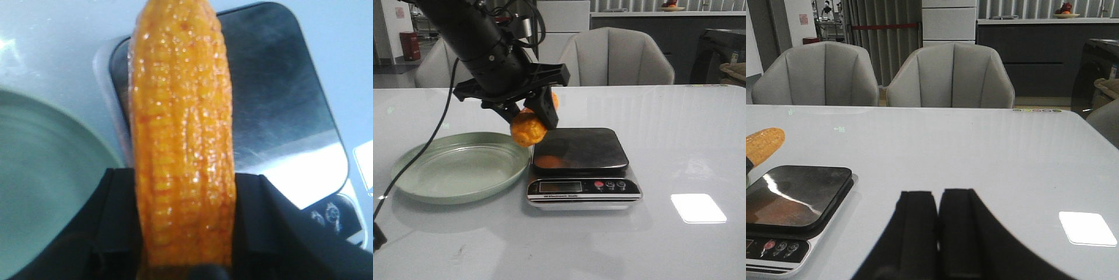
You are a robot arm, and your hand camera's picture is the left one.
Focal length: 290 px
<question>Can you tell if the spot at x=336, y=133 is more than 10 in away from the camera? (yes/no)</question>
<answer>no</answer>
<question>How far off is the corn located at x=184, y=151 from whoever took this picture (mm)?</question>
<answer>88 mm</answer>
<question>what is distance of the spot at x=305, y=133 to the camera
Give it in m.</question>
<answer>0.193 m</answer>
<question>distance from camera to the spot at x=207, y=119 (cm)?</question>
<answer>9.1 cm</answer>
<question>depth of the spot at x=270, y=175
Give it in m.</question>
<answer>0.182 m</answer>
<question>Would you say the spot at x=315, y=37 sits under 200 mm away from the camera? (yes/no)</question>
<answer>no</answer>
